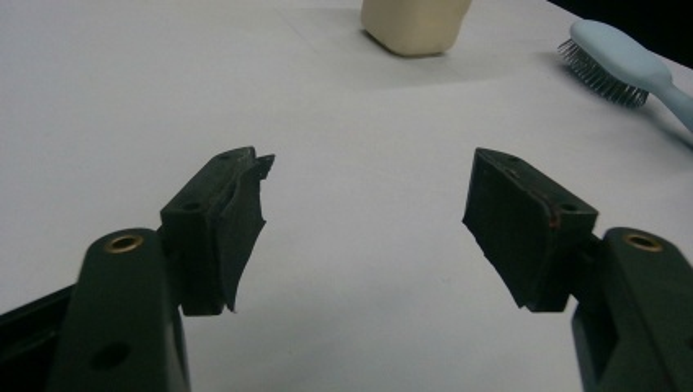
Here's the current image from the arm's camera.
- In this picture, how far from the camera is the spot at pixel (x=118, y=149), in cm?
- That's 18.6 cm.
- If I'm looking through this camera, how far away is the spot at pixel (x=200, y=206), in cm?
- About 7.5 cm from the camera.
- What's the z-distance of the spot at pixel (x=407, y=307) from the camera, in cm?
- The spot at pixel (x=407, y=307) sits about 15.1 cm away.
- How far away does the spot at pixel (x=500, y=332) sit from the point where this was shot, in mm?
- About 151 mm from the camera.
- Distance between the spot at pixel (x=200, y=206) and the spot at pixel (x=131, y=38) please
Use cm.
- Somewhere around 27.1 cm.
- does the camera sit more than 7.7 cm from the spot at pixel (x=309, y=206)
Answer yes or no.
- yes
